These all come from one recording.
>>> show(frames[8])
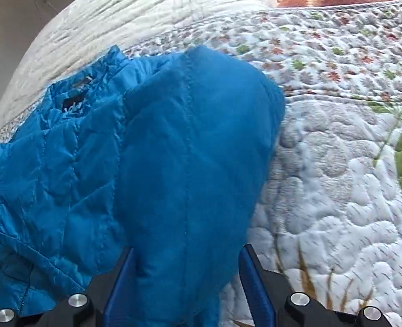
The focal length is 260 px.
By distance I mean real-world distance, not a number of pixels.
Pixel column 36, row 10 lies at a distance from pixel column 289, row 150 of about 1.998 meters.
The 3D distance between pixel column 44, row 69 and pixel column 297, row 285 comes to 0.610 meters.
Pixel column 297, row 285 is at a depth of 0.136 meters.
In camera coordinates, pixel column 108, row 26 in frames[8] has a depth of 0.393 meters.
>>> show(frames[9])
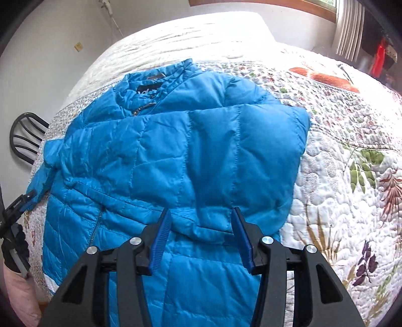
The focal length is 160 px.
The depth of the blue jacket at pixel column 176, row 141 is 0.173 meters.
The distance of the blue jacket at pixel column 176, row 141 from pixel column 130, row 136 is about 0.074 meters.
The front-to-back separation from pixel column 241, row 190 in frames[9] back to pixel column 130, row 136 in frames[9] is 0.057 meters.
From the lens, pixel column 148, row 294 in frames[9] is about 0.118 meters away.
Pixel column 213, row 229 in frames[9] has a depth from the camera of 0.140 meters.
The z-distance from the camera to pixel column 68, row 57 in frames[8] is 0.421 meters.
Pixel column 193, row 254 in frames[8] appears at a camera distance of 0.115 meters.
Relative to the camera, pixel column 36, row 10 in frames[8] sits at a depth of 1.308 meters.
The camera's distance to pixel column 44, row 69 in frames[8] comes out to 0.476 meters.
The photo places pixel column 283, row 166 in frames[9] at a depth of 0.127 meters.
